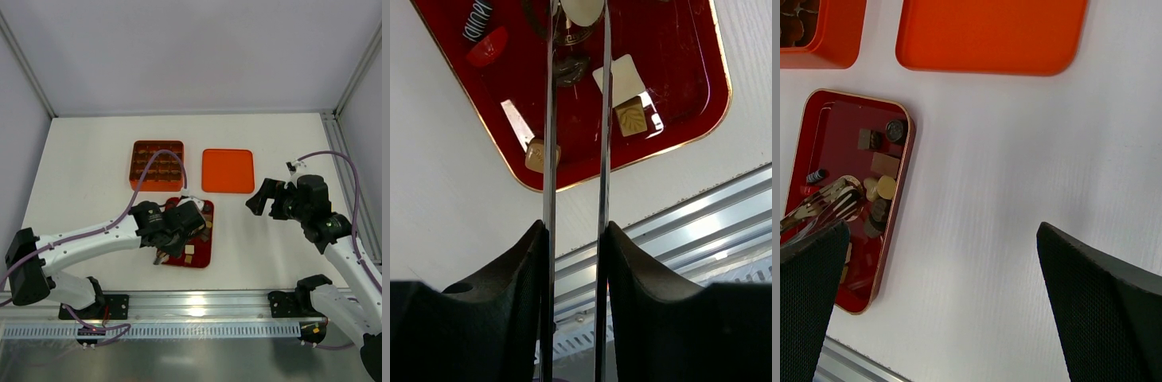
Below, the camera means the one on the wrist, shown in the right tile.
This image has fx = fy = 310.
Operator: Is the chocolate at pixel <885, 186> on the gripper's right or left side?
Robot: Left.
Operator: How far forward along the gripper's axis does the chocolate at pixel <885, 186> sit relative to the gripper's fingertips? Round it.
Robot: About 13 centimetres.
